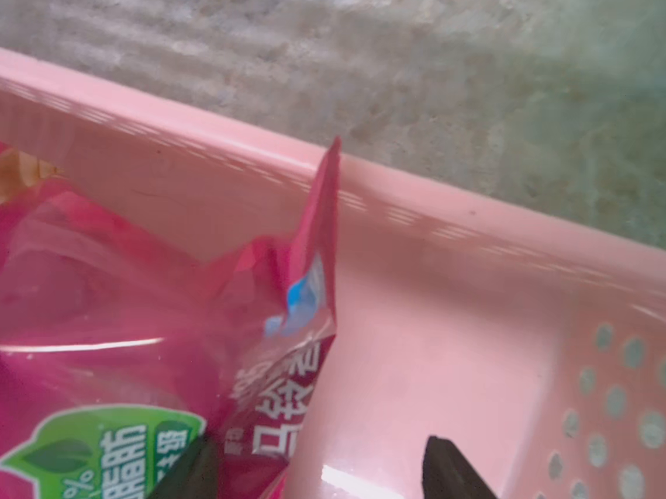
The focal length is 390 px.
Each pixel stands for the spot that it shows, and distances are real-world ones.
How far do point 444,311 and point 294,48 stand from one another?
12.1 centimetres

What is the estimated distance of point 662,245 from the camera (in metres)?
0.150

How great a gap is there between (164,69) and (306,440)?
16.8 cm

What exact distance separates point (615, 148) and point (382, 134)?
8.8 cm

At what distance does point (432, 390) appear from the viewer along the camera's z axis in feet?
0.535

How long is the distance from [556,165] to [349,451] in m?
0.136

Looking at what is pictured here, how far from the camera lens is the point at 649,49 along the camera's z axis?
14.6 centimetres

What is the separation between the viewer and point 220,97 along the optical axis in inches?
6.85

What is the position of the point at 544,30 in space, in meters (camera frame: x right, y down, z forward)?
(0.081, -0.079, 0.150)

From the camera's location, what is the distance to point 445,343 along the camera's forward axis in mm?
161

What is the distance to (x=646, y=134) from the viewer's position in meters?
0.148

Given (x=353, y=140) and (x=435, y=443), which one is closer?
(x=435, y=443)

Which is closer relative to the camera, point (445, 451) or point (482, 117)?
point (445, 451)

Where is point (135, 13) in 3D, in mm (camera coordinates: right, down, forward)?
(-94, -104, 178)

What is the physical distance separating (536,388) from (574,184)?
0.076 meters

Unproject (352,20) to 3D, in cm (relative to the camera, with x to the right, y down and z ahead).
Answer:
(0.8, -8.9, 16.1)

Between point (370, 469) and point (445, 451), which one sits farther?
point (370, 469)

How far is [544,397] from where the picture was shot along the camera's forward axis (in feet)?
0.529

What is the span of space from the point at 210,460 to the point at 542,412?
0.445 feet

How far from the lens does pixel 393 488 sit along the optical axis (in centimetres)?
16.8

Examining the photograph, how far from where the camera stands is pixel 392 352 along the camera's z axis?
16.3cm
